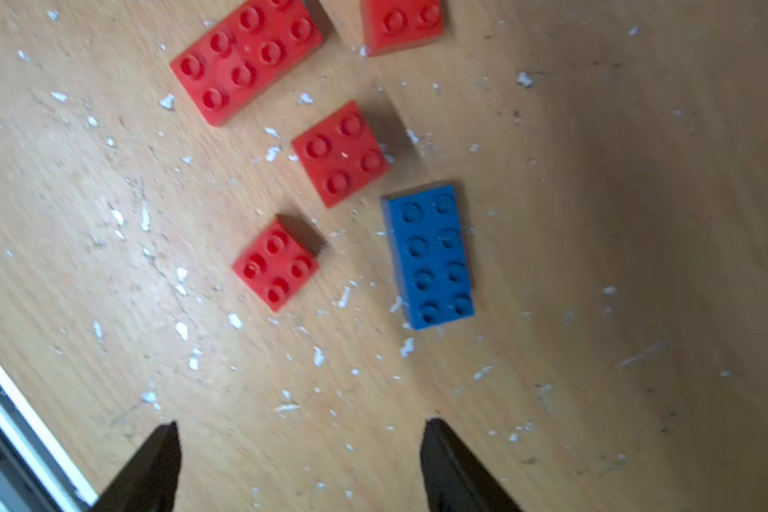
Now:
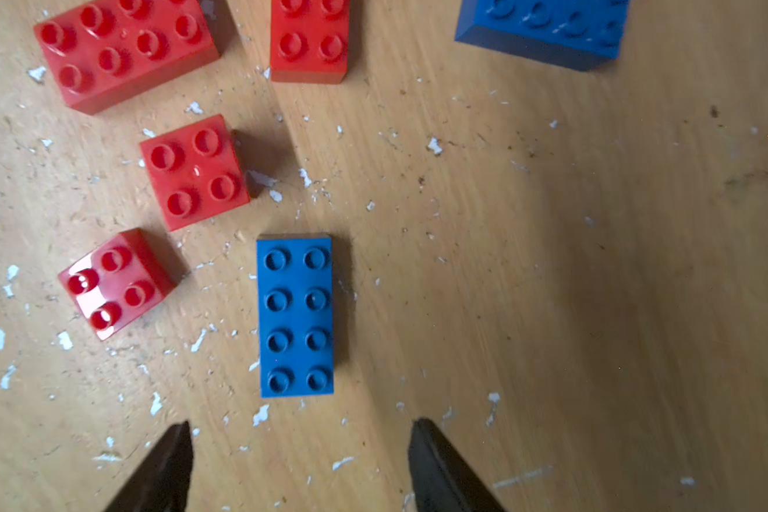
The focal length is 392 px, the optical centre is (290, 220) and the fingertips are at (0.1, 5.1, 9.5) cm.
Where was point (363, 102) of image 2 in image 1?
[453, 56]
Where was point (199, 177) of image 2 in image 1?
[347, 158]
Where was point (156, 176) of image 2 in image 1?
[311, 165]
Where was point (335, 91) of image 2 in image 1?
[426, 52]
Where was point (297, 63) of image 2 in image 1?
[399, 36]
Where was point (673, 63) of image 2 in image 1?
out of view
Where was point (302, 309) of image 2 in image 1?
[439, 250]
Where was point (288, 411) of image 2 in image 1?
[430, 339]
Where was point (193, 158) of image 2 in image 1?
[339, 143]
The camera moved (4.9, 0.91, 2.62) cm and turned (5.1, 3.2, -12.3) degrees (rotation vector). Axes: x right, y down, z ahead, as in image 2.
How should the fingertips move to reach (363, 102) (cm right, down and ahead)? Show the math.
In image 1: (453, 56)
Lens distortion: small
Without the rotation = (453, 56) rotated by (-5.1, -3.2, 12.3) degrees = (450, 132)
Parallax in x = 450 − 363 = 87 px
Pixels from centre = 450 − 290 = 160 px
Depth = (focal length × move right − pixels from centre × move ahead) / parallax = (392 × 4.9 − 160 × 2.62) / 87 = (1920.8 − 419.2) / 87 = 1501.6 / 87 = 17.3 cm
Right of the camera ≈ 3.2 cm
Down from the camera ≈ -4.8 cm
Offset = (right, down, depth) − fingertips = (3.2, -4.8, 17.3) − (0.1, 5.1, 9.5) = (3.1, -9.9, 7.8) cm
Between the fingers? no
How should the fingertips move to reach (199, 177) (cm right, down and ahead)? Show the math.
In image 1: (347, 158)
Lens distortion: small
Without the rotation = (347, 158) rotated by (-5.1, -3.2, 12.3) degrees = (333, 204)
Parallax in x = 333 − 199 = 134 px
Pixels from centre = 333 − 290 = 43 px
Depth = (focal length × move right − pixels from centre × move ahead) / parallax = (392 × 4.9 − 43 × 2.62) / 134 = (1920.8 − 112.66) / 134 = 1808.14 / 134 = 13.5 cm
Right of the camera = (x − centre x) × depth / focal length = (199 − 290) × 13.5 / 392 = -3.1 cm
Down from the camera = (y − centre y) × depth / focal length = (177 − 220) × 13.5 / 392 = -1.5 cm
Offset = (right, down, depth) − fingertips = (-3.1, -1.5, 13.5) − (0.1, 5.1, 9.5) = (-3.2, -6.6, 4.0) cm
Between the fingers? no
